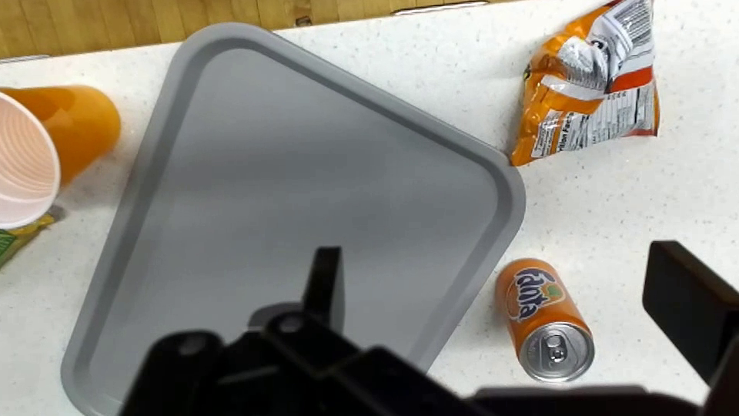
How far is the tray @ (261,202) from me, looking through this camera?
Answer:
48.3 cm.
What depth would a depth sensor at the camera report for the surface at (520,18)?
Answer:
42.0 cm.
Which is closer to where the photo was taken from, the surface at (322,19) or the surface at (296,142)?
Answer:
The surface at (296,142).
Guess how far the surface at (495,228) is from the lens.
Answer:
47.3 cm.
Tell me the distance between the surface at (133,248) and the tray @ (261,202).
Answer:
12.4 cm.
